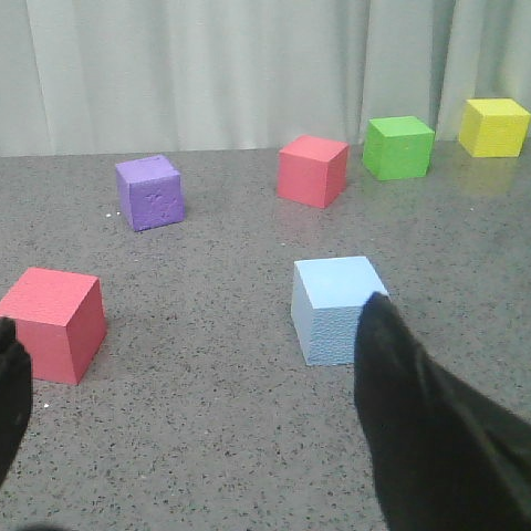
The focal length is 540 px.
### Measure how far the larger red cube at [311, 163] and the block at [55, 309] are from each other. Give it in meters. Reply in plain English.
As the crow flies, the larger red cube at [311, 163] to the block at [55, 309] is 0.338 metres.

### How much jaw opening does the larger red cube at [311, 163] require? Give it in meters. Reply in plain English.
The larger red cube at [311, 163] is approximately 0.079 metres in width.

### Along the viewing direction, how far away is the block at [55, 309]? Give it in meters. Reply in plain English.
The distance from the camera to the block at [55, 309] comes out to 0.396 metres.

